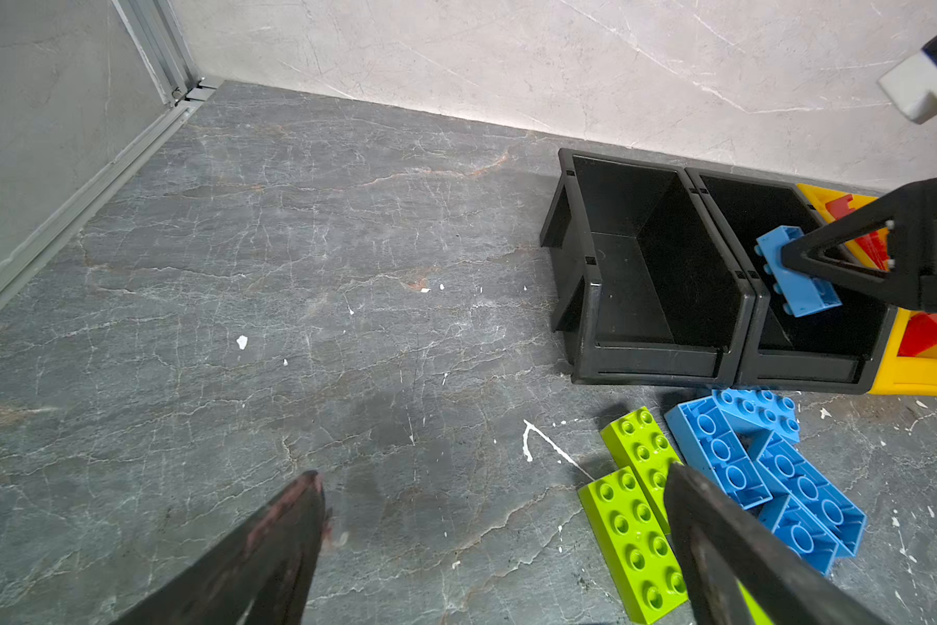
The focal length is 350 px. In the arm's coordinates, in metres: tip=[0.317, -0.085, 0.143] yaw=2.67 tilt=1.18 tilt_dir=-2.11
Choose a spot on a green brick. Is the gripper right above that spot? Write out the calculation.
Green brick: at (633, 437)
Spot straight below the gripper: (459, 562)
Offset right in the picture ≈ 0.109 m
Offset up in the picture ≈ 0.061 m
Picture right, in the arm's axes = (cos(yaw), sin(yaw)) = (cos(2.67), sin(2.67)) = (-0.891, 0.454)
Picture up, in the arm's axes = (-sin(yaw), cos(yaw)) = (-0.454, -0.891)
Move = offset right * picture right + offset up * picture up = 0.109 * (-0.891, 0.454) + 0.061 * (-0.454, -0.891) = (-0.125, -0.005) m
Goal = tip + move = (0.317, -0.085) + (-0.125, -0.005) = (0.192, -0.090) m
Distance to move = sqrt((-0.125)^2 + (-0.005)^2) = 0.125 m
Lined up (within 0.02 m)? 0.125 >= 0.02, so no
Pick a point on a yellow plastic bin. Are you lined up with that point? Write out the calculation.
Yellow plastic bin: at (907, 378)
Spot straight below the gripper: (459, 562)
Offset right in the picture ≈ 0.346 m
Offset up in the picture ≈ 0.109 m
Picture right, in the arm's axes = (cos(yaw), sin(yaw)) = (cos(2.67), sin(2.67)) = (-0.891, 0.454)
Picture up, in the arm's axes = (-sin(yaw), cos(yaw)) = (-0.454, -0.891)
Move = offset right * picture right + offset up * picture up = 0.346 * (-0.891, 0.454) + 0.109 * (-0.454, -0.891) = (-0.358, 0.060) m
Goal = tip + move = (0.317, -0.085) + (-0.358, 0.060) = (-0.041, -0.025) m
Distance to move = sqrt((-0.358)^2 + 0.060^2) = 0.363 m
Lined up (within 0.02 m)? 0.363 >= 0.02, so no
